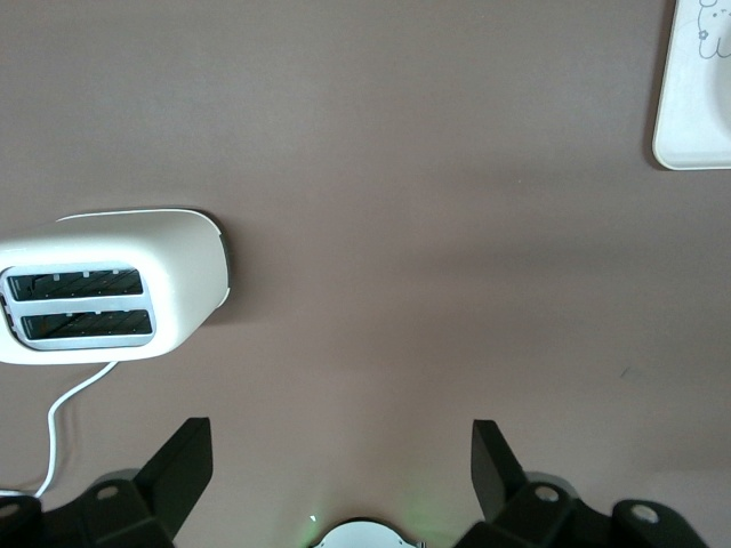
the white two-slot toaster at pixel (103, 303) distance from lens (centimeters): 43.4
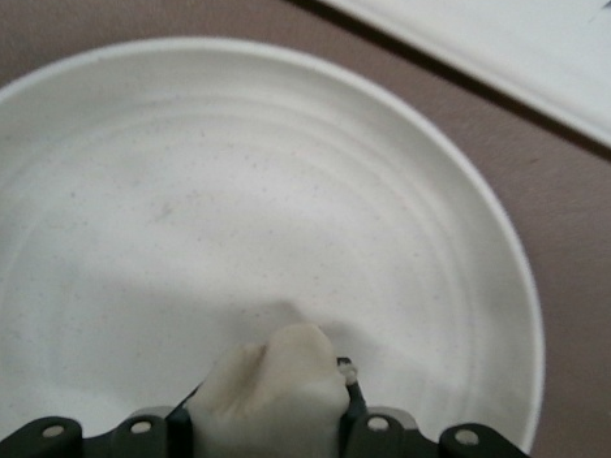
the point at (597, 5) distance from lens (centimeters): 15.1
